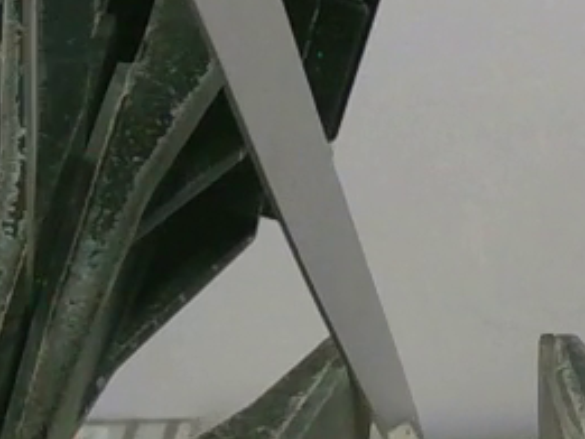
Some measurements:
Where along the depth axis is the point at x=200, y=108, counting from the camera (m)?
About 0.144 m
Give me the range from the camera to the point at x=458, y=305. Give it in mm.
About 710 mm
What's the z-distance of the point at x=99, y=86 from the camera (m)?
About 0.144 m
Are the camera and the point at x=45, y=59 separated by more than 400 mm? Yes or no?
No
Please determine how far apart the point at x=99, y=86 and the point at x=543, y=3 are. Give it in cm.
About 51.3 cm
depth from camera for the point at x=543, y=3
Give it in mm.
About 607 mm
